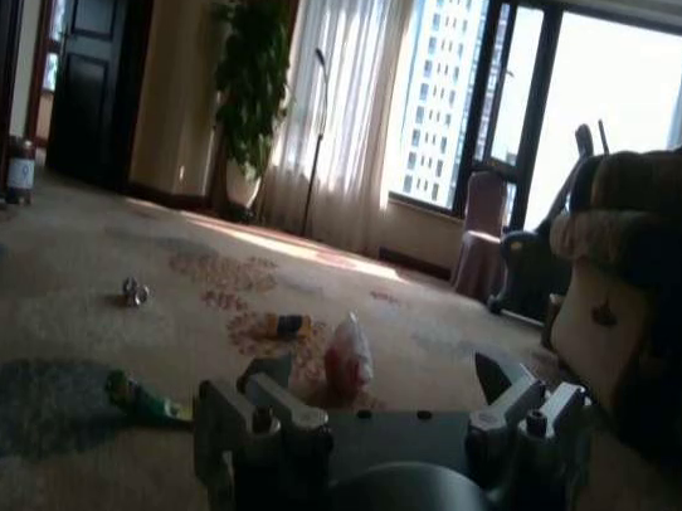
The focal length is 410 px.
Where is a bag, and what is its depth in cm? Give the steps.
Position in the image: (349, 361)
Edge pixels: (325, 356), (370, 356)
Apparent span = 370 - 325 = 45 px
Actual span ≈ 14.3 cm
Depth = focal length · actual span / apparent span = 410 · 14.3 / 45 = 130.3 cm
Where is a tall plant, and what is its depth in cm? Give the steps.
Position in the image: (251, 72)
Edge pixels: (215, 86), (284, 85)
Apparent span = √((284 - 215)² + (86 - 85)²) = 69 px
Actual span ≈ 60.6 cm
Depth = focal length · actual span / apparent span = 410 · 60.6 / 69 = 360.1 cm
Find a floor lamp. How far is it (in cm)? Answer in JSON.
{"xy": [317, 53], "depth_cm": 401.5}
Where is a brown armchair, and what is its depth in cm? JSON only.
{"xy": [656, 327], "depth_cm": 149.1}
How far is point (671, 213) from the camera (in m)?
1.946
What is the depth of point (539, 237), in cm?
317.4
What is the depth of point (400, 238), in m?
4.145
